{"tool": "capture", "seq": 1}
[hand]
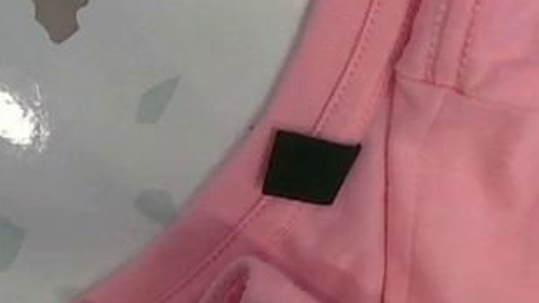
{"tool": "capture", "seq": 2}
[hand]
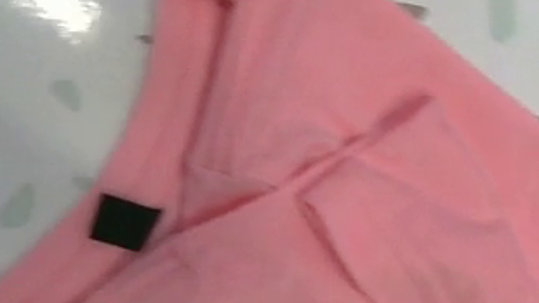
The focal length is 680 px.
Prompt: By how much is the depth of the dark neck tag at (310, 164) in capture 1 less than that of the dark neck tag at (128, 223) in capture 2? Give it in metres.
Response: 0.068m

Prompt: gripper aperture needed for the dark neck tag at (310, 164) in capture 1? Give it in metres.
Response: approx. 0.018m

